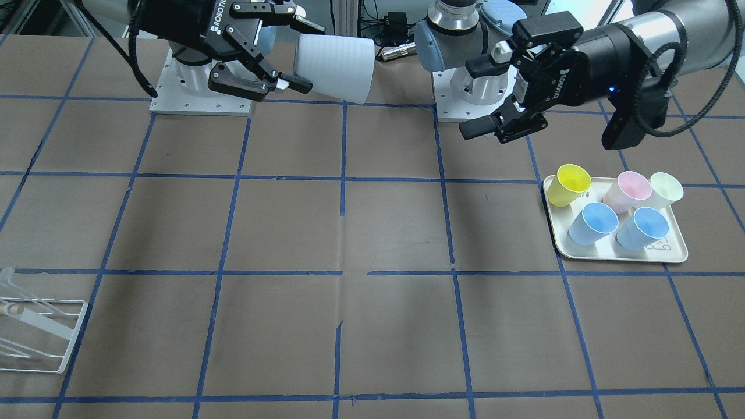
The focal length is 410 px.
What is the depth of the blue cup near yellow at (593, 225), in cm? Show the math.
Edges: (578, 243), (608, 207)
Real span ≈ 9.9 cm
Span in pixels = √((608 − 578)² + (243 − 207)²) = 47 px
Distance from the camera = focal length × real span ÷ span in pixels = 410 × 9.9 ÷ 47 = 86.4 cm
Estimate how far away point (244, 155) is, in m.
0.993
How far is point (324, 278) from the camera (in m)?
0.841
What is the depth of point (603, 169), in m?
1.022
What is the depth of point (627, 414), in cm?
74.2
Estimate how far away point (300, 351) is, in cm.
76.9
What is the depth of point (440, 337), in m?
0.796
